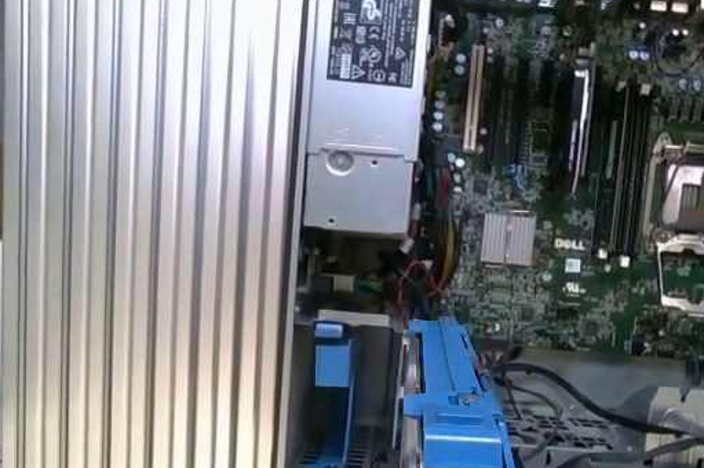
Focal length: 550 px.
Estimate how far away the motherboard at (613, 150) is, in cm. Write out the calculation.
Actual size: about 29.8 cm
Edges: (595, 350), (627, 6)
Size in the image = sqrt((627 - 595)^2 + (350 - 6)^2) = 345 px
Distance = focal length * actual size / size in the image = 550 * 29.8 / 345 = 47.5 cm
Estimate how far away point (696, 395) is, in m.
0.407
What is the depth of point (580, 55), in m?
0.408
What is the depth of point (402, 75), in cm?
32.4
